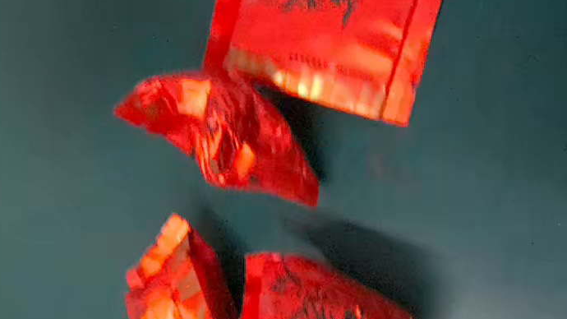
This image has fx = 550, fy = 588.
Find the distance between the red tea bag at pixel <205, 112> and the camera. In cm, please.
21.9 centimeters

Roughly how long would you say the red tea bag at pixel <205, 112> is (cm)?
8.3 centimeters

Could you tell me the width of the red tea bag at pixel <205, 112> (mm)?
38 millimeters

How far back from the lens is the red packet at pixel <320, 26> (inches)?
9.1 inches

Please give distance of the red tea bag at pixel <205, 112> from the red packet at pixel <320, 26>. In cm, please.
5.9 centimeters

